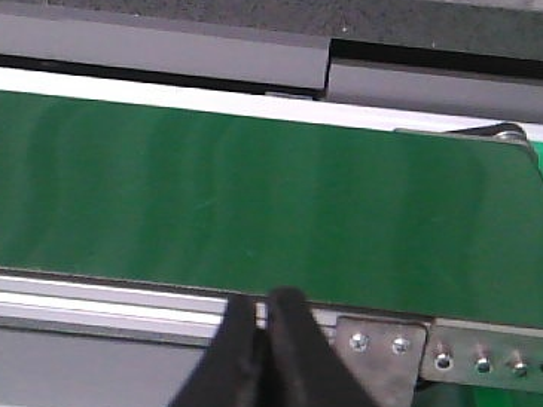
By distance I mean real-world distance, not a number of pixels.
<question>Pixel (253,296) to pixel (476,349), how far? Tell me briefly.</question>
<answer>Estimated: 8 cm.</answer>
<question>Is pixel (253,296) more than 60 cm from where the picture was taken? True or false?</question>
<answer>False</answer>
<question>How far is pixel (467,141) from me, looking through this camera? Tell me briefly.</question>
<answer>Estimated at 40 cm.</answer>
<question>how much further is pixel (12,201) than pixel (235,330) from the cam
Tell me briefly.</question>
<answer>Approximately 22 cm.</answer>
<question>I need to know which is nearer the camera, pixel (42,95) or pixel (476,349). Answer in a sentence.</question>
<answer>Pixel (476,349) sits closer.</answer>
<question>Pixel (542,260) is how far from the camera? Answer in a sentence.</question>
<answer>It's roughly 32 cm from the lens.</answer>
